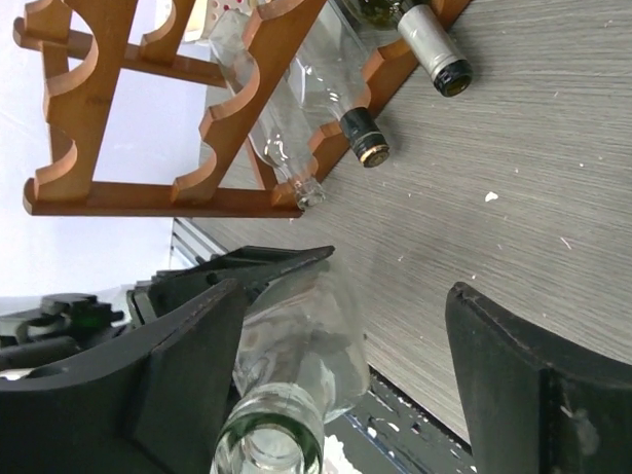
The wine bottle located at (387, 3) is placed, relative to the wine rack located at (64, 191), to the right in this shot.
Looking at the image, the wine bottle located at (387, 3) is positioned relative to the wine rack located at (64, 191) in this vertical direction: up.
